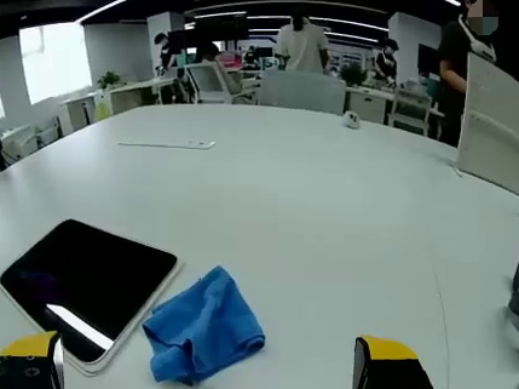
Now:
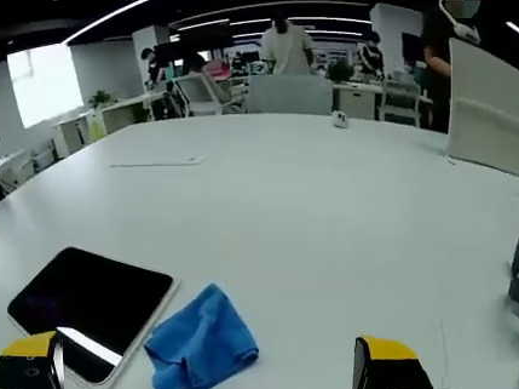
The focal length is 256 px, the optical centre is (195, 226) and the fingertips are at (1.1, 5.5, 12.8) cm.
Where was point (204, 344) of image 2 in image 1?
[209, 328]
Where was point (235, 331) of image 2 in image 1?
[240, 317]
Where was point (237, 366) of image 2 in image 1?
[241, 353]
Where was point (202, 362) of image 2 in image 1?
[206, 347]
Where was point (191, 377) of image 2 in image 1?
[195, 362]
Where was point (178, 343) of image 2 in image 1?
[180, 325]
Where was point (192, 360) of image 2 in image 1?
[197, 344]
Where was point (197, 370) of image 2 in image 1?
[201, 355]
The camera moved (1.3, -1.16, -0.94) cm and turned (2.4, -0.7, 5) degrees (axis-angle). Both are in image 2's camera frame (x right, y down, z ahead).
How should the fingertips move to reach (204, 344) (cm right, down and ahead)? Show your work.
Same point in image 1: (209, 328)
Lens distortion: small
Corrected for the turn = (209, 328) rotated by (-2.4, 0.7, -5) degrees = (222, 339)
Parallax in x = 222 − 204 = 18 px
Pixels from centre = 222 − 195 = 27 px
Depth = (focal length × move right − pixels from centre × move ahead) ÷ parallax = (256 × 1.3 − 27 × (-0.94)) ÷ 18 = (332.8 − (-25.38)) ÷ 18 = 358.18 ÷ 18 = 19.9 cm
Right of the camera ≈ 0.7 cm
Down from the camera ≈ 10.0 cm
From the fingertips = (right, down, depth) − fingertips = (0.7, 10.0, 19.9) − (1.1, 5.5, 12.8) = (-0.4, 4.5, 7.1) cm
Would the fingertips close on that exact spot? no
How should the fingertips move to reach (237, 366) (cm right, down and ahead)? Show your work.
Same point in image 1: (241, 353)
Lens distortion: noticeable, but triangulation still works here
Corrected for the turn = (241, 353) rotated by (-2.4, 0.7, -5) degrees = (257, 362)
Parallax in x = 257 − 237 = 20 px
Pixels from centre = 257 − 195 = 62 px
Depth = (focal length × move right − pixels from centre × move ahead) ÷ parallax = (256 × 1.3 − 62 × (-0.94)) ÷ 20 = (332.8 − (-58.28)) ÷ 20 = 391.08 ÷ 20 = 19.6 cm
Right of the camera ≈ 3.6 cm
Down from the camera ≈ 12.2 cm
From the fingertips = (right, down, depth) − fingertips = (3.6, 12.2, 19.6) − (1.1, 5.5, 12.8) = (2.5, 6.7, 6.8) cm
Would the fingertips close on that exact spot? no
